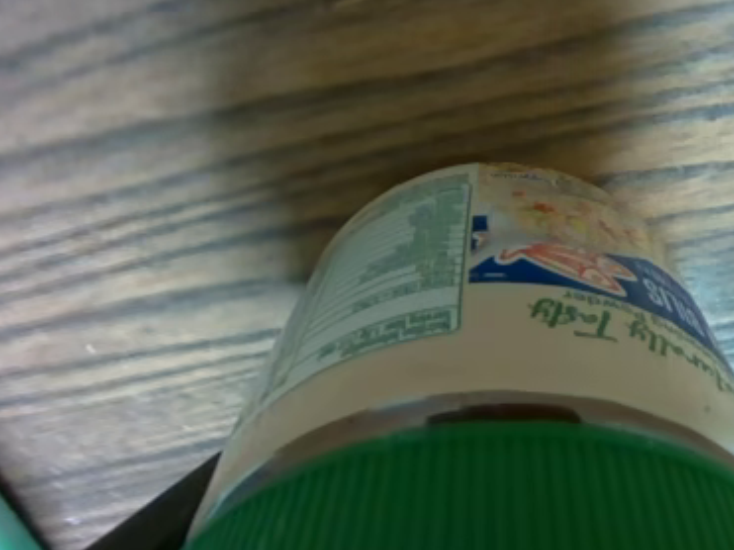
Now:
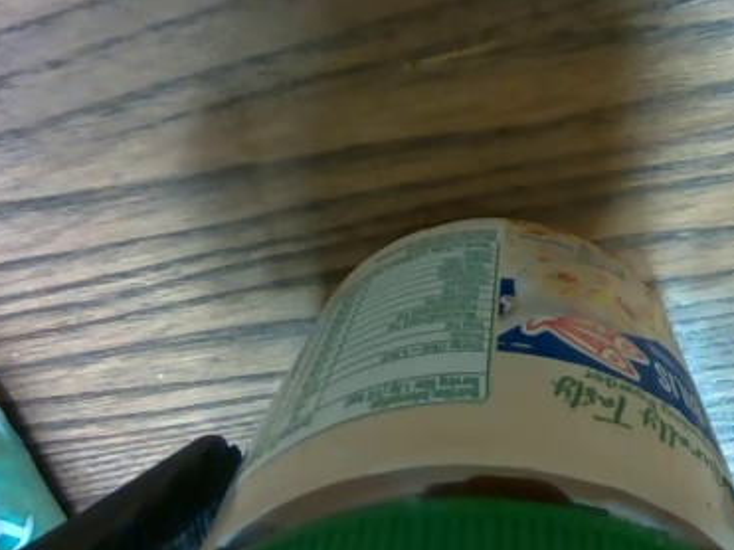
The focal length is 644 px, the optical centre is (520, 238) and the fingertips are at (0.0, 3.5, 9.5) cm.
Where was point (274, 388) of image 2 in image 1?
[211, 358]
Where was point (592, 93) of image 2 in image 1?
[516, 31]
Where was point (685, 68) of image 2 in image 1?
[610, 2]
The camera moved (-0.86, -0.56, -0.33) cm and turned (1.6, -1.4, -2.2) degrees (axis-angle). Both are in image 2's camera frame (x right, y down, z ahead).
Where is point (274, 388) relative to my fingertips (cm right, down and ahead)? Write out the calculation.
Match in image 1: (211, 358)
Lens distortion: small
Without the rotation = (211, 358) rotated by (-1.6, 1.4, 2.2) degrees = (224, 364)
Parallax in x = 224 - 274 = -50 px
Pixels from centre = 224 - 520 = -296 px
Depth = (focal length · move right - pixels from centre · move ahead) / parallax = (644 · (-0.86) - (-296) · (-0.33)) / (-50) = (-553.84 - 97.68) / (-50) = -651.52 / (-50) = 13.0 cm
Right of the camera = (x - centre x) · depth / focal length = (274 - 520) · 13.0 / 644 = -5.0 cm
Down from the camera = (y - centre y) · depth / focal length = (388 - 238) · 13.0 / 644 = 3.0 cm
Offset = (right, down, depth) - fingertips = (-5.0, 3.0, 13.0) - (0.0, 3.5, 9.5) = (-5.0, -0.5, 3.5) cm
Between the fingers? no
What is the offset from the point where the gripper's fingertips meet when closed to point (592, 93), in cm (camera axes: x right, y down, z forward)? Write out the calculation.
Match in image 1: (516, 31)
Lens distortion: small
Without the rotation = (516, 31) rotated by (-1.6, 1.4, 2.2) degrees = (539, 51)
Parallax in x = 539 - 592 = -53 px
Pixels from centre = 539 - 520 = 19 px
Depth = (focal length · move right - pixels from centre · move ahead) / parallax = (644 · (-0.86) - 19 · (-0.33)) / (-53) = (-553.84 - (-6.27)) / (-53) = -547.57 / (-53) = 10.3 cm
Right of the camera = (x - centre x) · depth / focal length = (592 - 520) · 10.3 / 644 = 1.2 cm
Down from the camera = (y - centre y) · depth / focal length = (93 - 238) · 10.3 / 644 = -2.3 cm
Offset = (right, down, depth) - fingertips = (1.2, -2.3, 10.3) - (0.0, 3.5, 9.5) = (1.2, -5.8, 0.8) cm
Between the fingers? no
